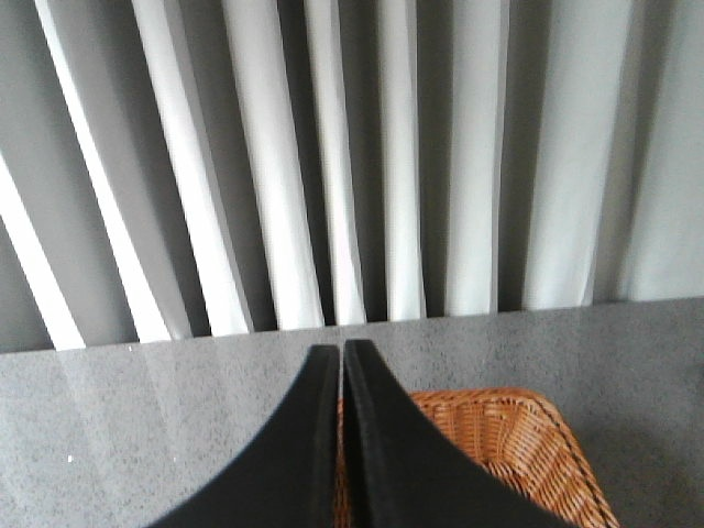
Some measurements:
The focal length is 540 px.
Which is more close to camera, the surface at x=263, y=420 or the surface at x=545, y=317?
Answer:
surface at x=263, y=420
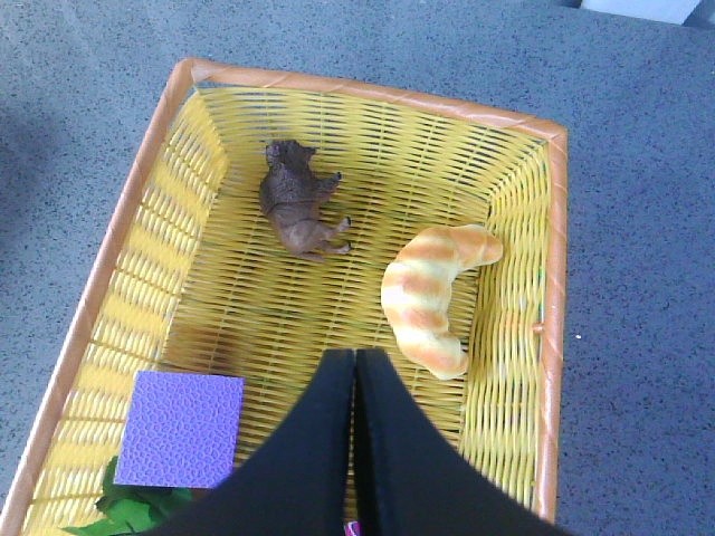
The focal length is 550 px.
Which is more close to camera, the surface at x=85, y=484 or the surface at x=699, y=53?
Answer:
surface at x=85, y=484
